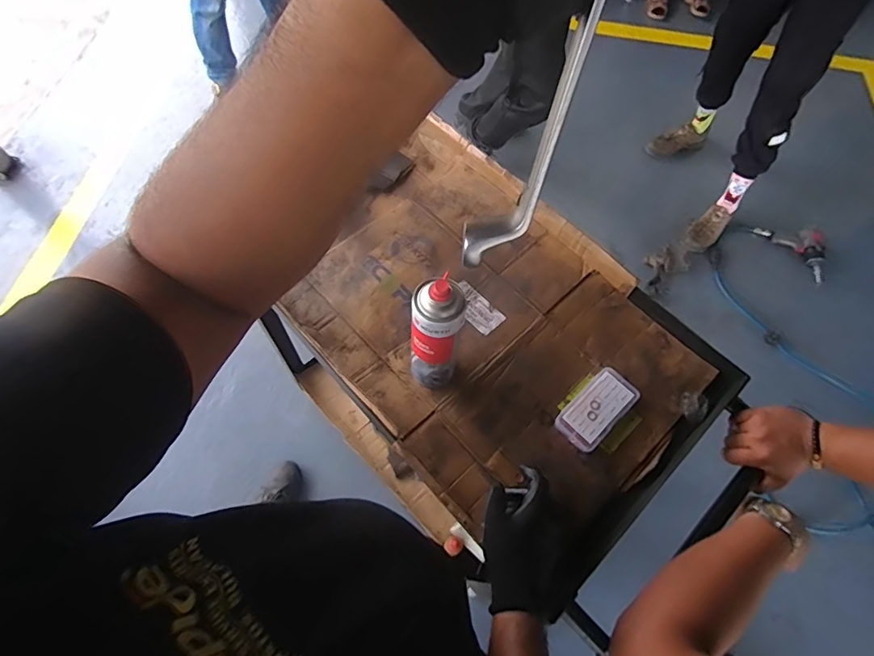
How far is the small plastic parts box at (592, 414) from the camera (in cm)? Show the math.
Edges: (624, 378), (568, 440)
Actual span ≈ 12.3 cm
Apparent span = sqrt((624 - 568)^2 + (440 - 378)^2) = 84 px
Focal length ≈ 480 px
Distance = focal length * actual span / apparent span = 480 * 12.3 / 84 = 70.3 cm
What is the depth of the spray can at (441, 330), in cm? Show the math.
Edges: (439, 277), (437, 387)
Actual span ≈ 14.4 cm
Apparent span = sqrt((439 - 437)^2 + (387 - 277)^2) = 110 px
Distance = focal length * actual span / apparent span = 480 * 14.4 / 110 = 62.8 cm
